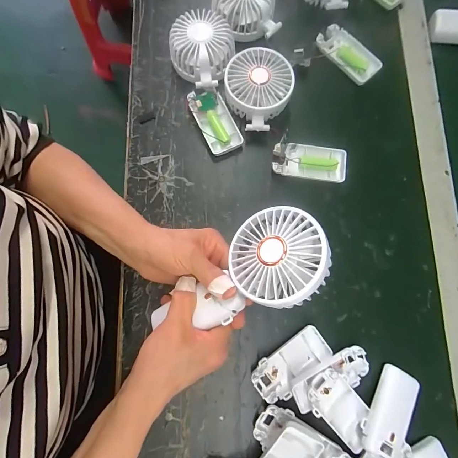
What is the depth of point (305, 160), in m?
0.36
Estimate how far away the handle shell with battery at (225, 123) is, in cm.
37.0
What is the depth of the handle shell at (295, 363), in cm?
32.0
